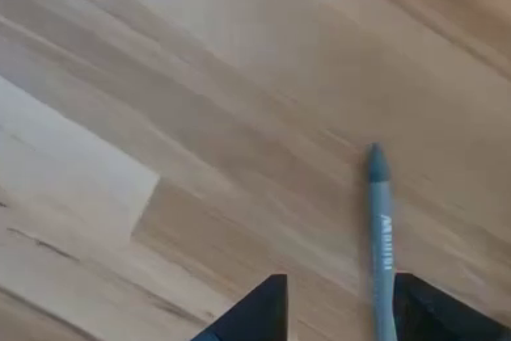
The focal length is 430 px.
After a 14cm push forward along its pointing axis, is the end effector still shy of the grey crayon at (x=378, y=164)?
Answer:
No
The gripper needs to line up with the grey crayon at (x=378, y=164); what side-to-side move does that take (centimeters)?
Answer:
Right: 1.6cm
